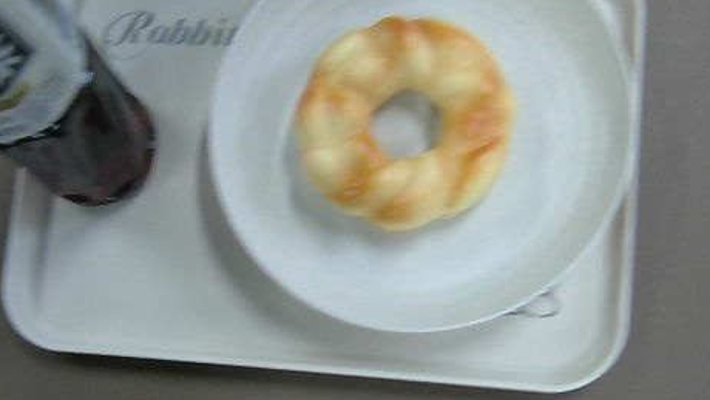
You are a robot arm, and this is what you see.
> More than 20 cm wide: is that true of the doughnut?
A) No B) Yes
A) No
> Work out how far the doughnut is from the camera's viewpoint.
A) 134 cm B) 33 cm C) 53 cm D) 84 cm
B) 33 cm
